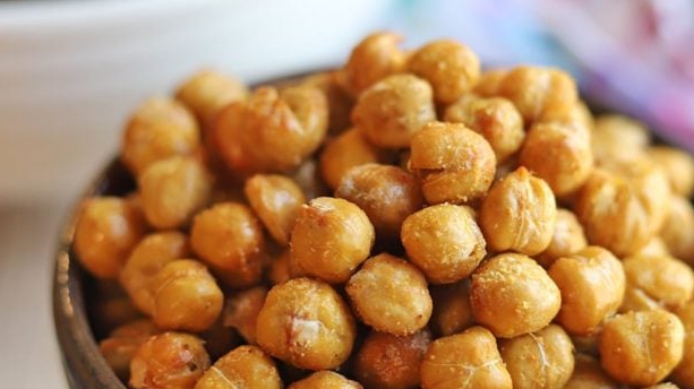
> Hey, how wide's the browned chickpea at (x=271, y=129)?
0.012 metres
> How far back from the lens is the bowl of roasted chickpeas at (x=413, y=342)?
0.267 metres
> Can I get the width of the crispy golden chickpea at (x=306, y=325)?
0.011 metres
